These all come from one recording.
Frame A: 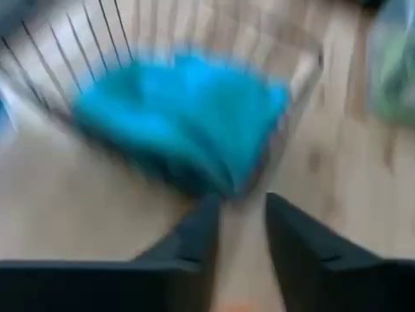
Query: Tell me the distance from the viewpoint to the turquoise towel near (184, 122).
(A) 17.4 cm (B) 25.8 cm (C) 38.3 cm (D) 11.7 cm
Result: B
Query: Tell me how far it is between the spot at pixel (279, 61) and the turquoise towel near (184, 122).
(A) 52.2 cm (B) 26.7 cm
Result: B
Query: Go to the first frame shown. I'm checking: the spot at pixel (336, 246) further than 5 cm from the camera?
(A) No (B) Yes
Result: B
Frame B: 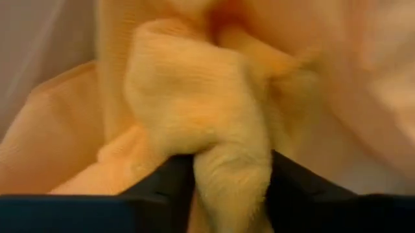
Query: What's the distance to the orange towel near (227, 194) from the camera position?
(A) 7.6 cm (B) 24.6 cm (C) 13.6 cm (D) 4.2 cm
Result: A
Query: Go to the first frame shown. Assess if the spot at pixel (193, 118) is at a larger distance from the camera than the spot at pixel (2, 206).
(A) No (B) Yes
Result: A
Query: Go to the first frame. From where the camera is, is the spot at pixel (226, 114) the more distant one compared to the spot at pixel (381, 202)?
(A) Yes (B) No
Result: B
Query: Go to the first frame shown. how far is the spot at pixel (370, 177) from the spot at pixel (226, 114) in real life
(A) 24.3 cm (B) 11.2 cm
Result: A
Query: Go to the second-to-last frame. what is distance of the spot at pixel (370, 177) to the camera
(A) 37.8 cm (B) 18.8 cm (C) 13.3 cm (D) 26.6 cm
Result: A
